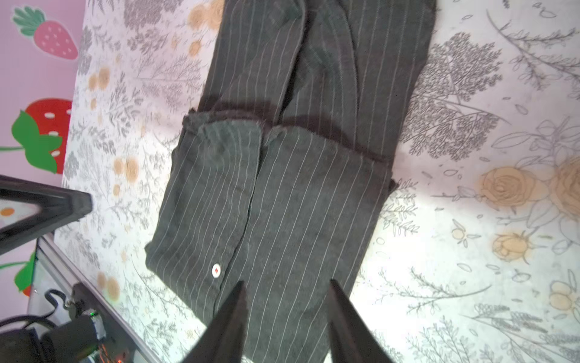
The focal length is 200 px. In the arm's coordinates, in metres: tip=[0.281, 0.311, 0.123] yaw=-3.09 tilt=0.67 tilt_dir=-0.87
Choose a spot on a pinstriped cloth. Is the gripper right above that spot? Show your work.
Pinstriped cloth: pixel (276, 192)
Spot straight below the gripper: (328, 245)
Gap right in the image ≈ -0.047 m
Gap up in the image ≈ 0.042 m
Image right, in the arm's axes = (cos(yaw), sin(yaw)) = (cos(-3.09), sin(-3.09)) = (-0.999, -0.052)
Image up, in the arm's axes = (-sin(yaw), cos(yaw)) = (0.052, -0.999)
Move = gap right · image right + gap up · image up = -0.047 · (-0.999, -0.052) + 0.042 · (0.052, -0.999) = (0.049, -0.040) m
New position = tip + move = (0.281, 0.311) + (0.049, -0.040) = (0.330, 0.271) m
Distance to move = √(0.049² + (-0.040)²) = 0.063 m
Lined up (within 0.02 m)? 0.063 ≥ 0.02, so no
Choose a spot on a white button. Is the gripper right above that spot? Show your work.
White button: pixel (216, 270)
Spot straight below the gripper: (328, 245)
Gap right in the image ≈ -0.119 m
Gap up in the image ≈ -0.035 m
Image right, in the arm's axes = (cos(yaw), sin(yaw)) = (cos(-3.09), sin(-3.09)) = (-0.999, -0.052)
Image up, in the arm's axes = (-sin(yaw), cos(yaw)) = (0.052, -0.999)
Move = gap right · image right + gap up · image up = -0.119 · (-0.999, -0.052) + (-0.035) · (0.052, -0.999) = (0.117, 0.041) m
New position = tip + move = (0.281, 0.311) + (0.117, 0.041) = (0.398, 0.352) m
Distance to move = √(0.117² + 0.041²) = 0.124 m
Lined up (within 0.02 m)? 0.124 ≥ 0.02, so no
